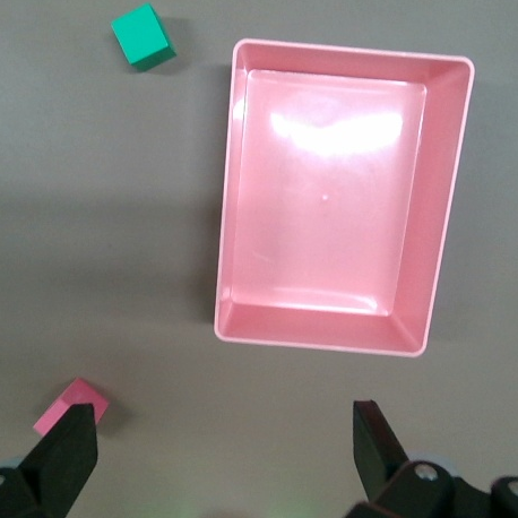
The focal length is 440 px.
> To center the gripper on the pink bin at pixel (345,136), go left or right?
right
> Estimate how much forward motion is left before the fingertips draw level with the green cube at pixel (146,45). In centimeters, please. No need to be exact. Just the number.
35
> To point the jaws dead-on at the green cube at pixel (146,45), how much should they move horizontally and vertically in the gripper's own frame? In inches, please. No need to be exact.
left: 4 and up: 10
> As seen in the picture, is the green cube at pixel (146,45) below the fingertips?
no
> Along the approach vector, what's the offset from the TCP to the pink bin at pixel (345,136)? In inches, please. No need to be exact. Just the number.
16
